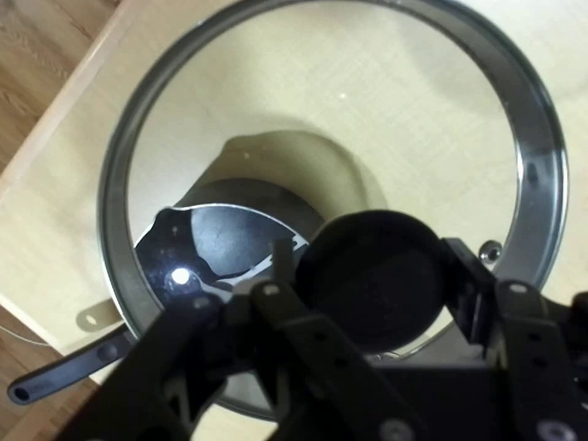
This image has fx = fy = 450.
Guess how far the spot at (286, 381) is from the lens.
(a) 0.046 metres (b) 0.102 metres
(b)

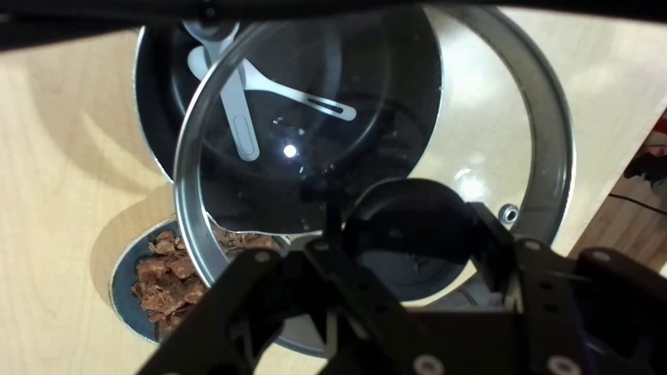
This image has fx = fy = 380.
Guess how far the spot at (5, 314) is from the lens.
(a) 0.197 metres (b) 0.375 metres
(b)

